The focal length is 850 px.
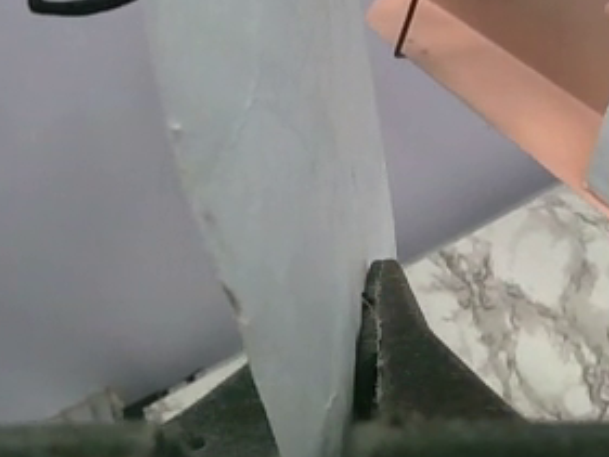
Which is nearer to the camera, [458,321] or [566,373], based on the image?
[566,373]

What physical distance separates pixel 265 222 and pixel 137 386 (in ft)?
2.910

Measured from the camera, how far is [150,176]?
80.4 cm

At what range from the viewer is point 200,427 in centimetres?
8.0

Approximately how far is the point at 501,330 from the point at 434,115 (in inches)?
9.07

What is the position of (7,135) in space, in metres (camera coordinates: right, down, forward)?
(-0.247, -0.079, 0.740)

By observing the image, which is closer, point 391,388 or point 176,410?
point 391,388

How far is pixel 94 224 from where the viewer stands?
31.93 inches

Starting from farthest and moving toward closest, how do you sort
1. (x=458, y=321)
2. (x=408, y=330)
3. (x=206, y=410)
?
(x=458, y=321) > (x=408, y=330) > (x=206, y=410)

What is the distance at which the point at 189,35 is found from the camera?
68 millimetres

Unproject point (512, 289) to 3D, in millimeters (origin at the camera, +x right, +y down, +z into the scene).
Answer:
(210, 61, 846)

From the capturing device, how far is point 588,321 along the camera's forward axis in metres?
0.784

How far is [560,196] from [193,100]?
90.2 cm

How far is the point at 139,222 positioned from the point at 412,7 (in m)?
0.481

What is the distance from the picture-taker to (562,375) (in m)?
0.752

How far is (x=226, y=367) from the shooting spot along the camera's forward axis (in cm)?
91.0

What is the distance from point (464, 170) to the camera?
0.922 m

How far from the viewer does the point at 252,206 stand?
0.075m

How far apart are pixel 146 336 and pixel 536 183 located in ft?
1.519

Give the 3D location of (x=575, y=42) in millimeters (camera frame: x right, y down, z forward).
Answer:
(105, -72, 318)

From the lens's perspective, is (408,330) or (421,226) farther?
(421,226)

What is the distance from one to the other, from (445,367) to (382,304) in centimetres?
2.5

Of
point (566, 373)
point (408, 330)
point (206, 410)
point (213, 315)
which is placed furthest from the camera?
point (213, 315)
